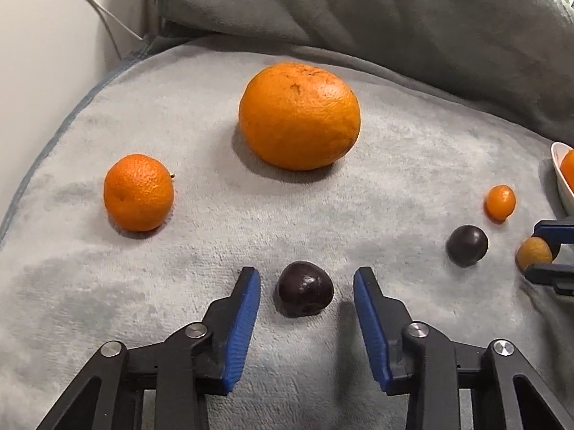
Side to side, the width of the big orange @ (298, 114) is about 2.7in.
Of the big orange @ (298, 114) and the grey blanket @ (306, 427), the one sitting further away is the big orange.
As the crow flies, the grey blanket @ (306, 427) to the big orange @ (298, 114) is 5.5in.
